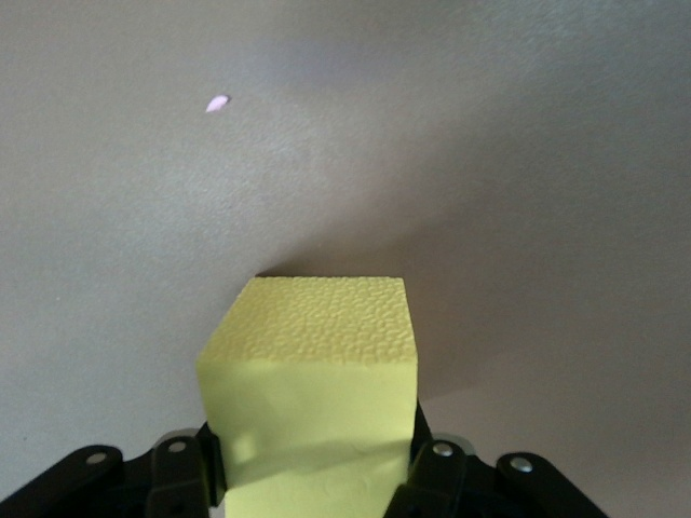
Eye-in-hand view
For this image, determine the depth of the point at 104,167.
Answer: ~15.5 centimetres.
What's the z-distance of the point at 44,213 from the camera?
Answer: ~16.3 centimetres.
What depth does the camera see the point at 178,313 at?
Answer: ~17.6 centimetres.
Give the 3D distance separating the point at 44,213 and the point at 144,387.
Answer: ~8.5 centimetres.
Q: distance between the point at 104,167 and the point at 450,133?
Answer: ~12.8 centimetres.
